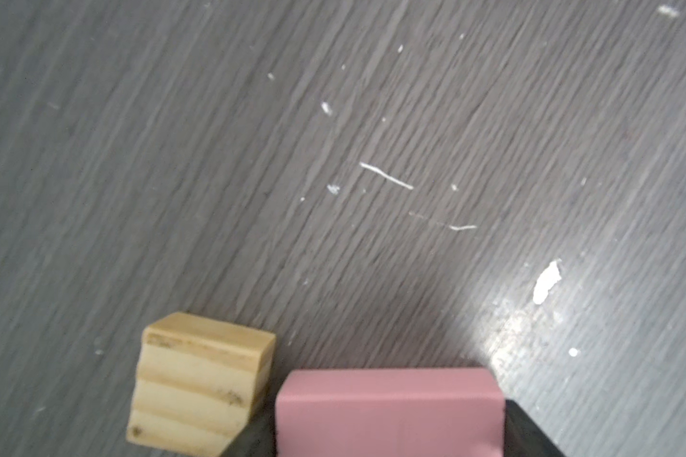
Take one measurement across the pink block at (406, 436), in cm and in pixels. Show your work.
Real span ≈ 5.6 cm
Edge pixels: (276, 439), (502, 435)
Span in pixels = √((502 - 276)² + (439 - 435)²) = 226 px
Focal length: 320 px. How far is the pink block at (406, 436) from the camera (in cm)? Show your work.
Distance = focal length · real span / span in pixels = 320 · 5.6 / 226 = 7.9 cm
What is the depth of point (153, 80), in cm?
9.0
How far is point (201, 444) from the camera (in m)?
0.082
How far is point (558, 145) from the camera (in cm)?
9.4
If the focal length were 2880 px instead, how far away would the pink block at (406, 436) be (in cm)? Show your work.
Distance = focal length · real span / span in pixels = 2880 · 5.6 / 226 = 71.4 cm
